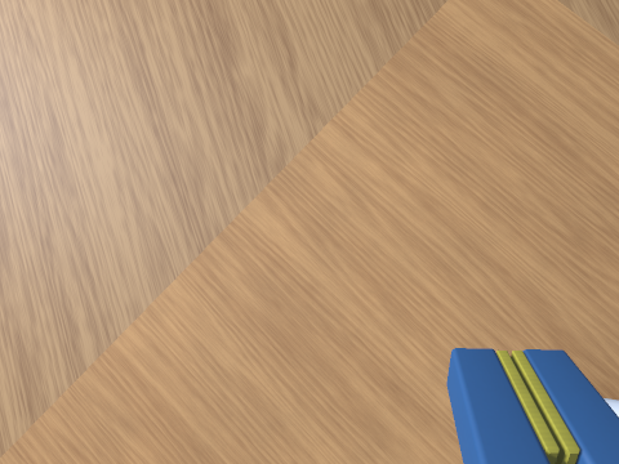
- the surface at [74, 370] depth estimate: 8.9 inches
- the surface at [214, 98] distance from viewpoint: 9.3 inches
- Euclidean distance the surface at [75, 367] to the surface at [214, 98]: 6.0 inches
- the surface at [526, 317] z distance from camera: 7.7 inches
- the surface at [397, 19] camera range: 8.9 inches
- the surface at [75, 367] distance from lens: 8.9 inches
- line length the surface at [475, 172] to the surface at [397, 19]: 3.5 inches
